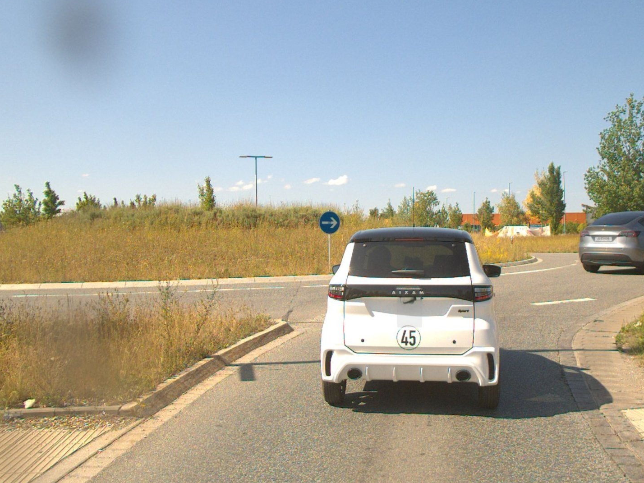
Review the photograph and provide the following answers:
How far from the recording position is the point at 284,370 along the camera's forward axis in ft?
24.7

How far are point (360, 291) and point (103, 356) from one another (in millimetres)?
2764

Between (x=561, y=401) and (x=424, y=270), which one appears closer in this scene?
(x=424, y=270)

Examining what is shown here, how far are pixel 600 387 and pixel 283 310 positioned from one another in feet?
21.3

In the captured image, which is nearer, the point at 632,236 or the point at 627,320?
the point at 627,320

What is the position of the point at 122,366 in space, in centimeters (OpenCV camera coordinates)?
(-181, 108, 670)

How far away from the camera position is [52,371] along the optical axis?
633 cm

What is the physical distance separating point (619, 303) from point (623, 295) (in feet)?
3.49

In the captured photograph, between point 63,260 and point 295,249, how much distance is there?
21.6ft

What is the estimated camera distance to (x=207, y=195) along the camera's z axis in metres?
28.1

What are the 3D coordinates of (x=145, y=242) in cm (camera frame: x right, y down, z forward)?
(-542, 4, 2257)

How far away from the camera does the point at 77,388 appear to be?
6.41m

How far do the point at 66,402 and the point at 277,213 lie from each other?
805 inches

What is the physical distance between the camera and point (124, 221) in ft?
84.0

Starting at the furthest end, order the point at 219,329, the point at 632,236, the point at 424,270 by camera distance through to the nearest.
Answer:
the point at 632,236 → the point at 219,329 → the point at 424,270

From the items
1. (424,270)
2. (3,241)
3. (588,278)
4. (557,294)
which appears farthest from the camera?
(3,241)

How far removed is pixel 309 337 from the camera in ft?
31.8

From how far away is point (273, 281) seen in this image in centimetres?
1754

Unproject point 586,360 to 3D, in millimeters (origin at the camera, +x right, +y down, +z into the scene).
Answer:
(2908, 1245, 7938)

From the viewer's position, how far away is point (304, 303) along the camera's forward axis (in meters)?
13.2

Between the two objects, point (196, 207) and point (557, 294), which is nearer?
point (557, 294)

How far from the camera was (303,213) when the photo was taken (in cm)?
2674

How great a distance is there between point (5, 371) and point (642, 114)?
56312 millimetres
